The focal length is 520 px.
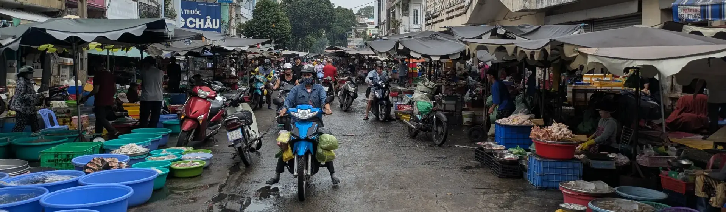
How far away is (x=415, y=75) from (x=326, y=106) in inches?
947

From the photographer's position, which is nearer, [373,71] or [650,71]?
[650,71]

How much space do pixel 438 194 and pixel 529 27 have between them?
217 inches

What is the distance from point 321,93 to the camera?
714 cm

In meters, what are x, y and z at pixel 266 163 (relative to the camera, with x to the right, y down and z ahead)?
(-1.53, 0.92, 8.20)

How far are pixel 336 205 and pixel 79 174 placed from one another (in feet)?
9.47

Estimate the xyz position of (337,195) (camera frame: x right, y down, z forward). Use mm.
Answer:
(-309, 1090, 6234)

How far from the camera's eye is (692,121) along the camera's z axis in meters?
9.20

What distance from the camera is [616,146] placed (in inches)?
290

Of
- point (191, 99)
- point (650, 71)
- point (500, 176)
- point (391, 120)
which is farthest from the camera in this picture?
point (391, 120)

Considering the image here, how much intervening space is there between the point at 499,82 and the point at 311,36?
220ft

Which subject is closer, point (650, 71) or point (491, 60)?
point (650, 71)

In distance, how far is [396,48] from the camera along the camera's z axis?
12.7m

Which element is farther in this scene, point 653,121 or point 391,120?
point 391,120

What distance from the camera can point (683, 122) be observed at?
9.32 meters

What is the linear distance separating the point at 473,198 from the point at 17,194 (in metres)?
4.76

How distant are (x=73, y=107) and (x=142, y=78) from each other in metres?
3.30

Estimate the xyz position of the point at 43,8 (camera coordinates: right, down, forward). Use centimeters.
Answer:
(-933, -285, 1505)

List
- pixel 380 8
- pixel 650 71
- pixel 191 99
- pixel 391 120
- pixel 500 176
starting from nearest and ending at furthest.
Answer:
pixel 650 71 < pixel 500 176 < pixel 191 99 < pixel 391 120 < pixel 380 8

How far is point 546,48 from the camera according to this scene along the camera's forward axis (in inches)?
261

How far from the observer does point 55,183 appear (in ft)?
16.7

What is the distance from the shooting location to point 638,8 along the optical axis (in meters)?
12.3

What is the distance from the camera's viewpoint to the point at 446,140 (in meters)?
10.6
